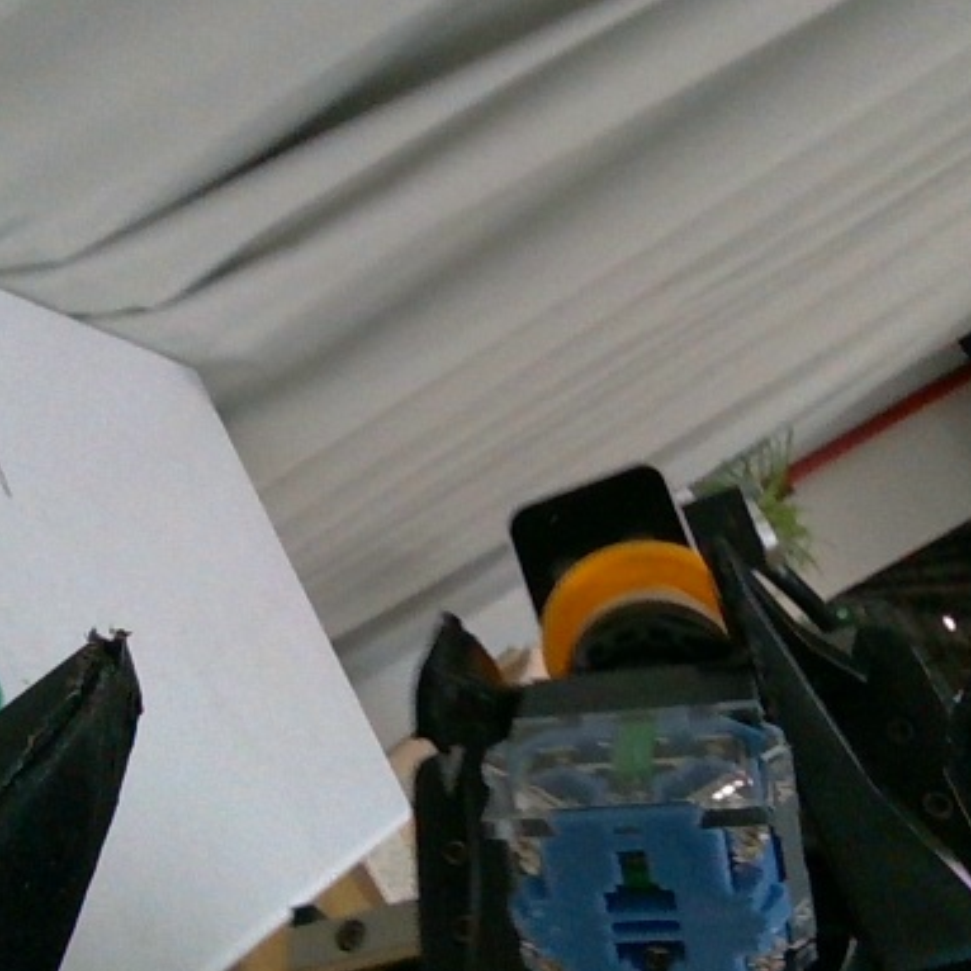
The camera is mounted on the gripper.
Question: To point directly at the block @ (645, 878), which way does the arm need to shift in the wrist camera view, upward or downward?
A: down
B: up
Answer: A

Question: If the gripper were to line up with the block @ (645, 878), would it shift left or right?
A: right
B: left
Answer: A

